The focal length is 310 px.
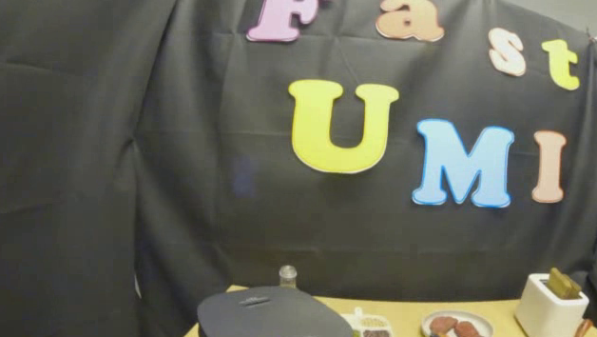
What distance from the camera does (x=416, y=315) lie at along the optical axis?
2.689ft

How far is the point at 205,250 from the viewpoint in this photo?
107.6 centimetres

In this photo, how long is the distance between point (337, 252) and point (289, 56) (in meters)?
0.83

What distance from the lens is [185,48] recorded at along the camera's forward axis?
1.10 m

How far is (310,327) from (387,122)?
0.79m

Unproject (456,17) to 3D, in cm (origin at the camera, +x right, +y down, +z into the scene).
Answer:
(61.0, -74.6, 100.2)

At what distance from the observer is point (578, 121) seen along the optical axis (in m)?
0.89

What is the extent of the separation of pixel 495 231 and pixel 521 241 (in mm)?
142

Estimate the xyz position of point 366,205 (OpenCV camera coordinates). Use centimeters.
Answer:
(23.2, 14.2, 101.6)

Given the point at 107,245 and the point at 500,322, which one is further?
the point at 107,245

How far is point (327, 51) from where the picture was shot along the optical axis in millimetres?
1058

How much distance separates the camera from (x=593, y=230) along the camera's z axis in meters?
0.84

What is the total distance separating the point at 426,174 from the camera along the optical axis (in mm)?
993

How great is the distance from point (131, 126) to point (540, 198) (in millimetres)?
1617

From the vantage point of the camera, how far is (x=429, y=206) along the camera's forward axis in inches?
38.90

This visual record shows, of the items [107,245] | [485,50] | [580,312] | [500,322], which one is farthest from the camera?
[485,50]

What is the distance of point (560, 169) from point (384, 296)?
0.95m

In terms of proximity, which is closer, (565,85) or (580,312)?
(580,312)

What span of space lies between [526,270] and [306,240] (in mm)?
921

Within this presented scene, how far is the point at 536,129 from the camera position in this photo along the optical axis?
93.2cm

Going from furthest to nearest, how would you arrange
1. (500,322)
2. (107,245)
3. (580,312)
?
(107,245), (500,322), (580,312)

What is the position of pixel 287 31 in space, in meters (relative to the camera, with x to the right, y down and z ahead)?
(-0.066, -0.601, 1.077)

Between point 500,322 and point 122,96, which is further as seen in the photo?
point 122,96
